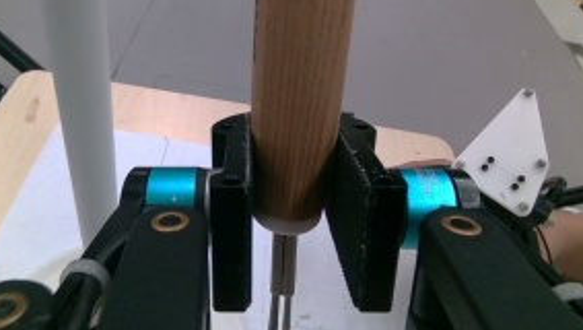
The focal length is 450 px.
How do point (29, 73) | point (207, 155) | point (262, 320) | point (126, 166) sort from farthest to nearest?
point (29, 73) → point (207, 155) → point (126, 166) → point (262, 320)

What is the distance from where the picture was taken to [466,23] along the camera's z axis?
7.311 ft

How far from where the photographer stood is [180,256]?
64 millimetres

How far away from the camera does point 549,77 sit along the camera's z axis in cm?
206.4

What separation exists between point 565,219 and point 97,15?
0.429 m

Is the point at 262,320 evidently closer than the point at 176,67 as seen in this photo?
Yes

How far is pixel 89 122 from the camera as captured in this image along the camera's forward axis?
0.155 meters

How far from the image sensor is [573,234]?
0.422m

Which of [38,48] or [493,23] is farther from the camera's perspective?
[493,23]

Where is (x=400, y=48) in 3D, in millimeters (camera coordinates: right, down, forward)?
(460, -498, 1929)

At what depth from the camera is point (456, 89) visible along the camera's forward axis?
1.823m

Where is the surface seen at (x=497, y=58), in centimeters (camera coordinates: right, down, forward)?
(91.8, -48.0, 207.1)

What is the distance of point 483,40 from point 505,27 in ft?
0.801

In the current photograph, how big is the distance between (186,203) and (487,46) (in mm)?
2310

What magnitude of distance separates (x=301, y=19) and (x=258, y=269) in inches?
14.82

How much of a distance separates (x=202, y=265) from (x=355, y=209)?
3.5cm

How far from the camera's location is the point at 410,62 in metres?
1.875

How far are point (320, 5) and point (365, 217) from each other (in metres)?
0.041

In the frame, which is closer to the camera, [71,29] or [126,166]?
[71,29]

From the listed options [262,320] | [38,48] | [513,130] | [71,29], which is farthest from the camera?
[38,48]

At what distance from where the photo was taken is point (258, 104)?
0.318ft

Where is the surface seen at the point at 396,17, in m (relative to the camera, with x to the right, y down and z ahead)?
(0.488, -0.693, 2.109)

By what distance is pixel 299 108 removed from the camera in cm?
9.3
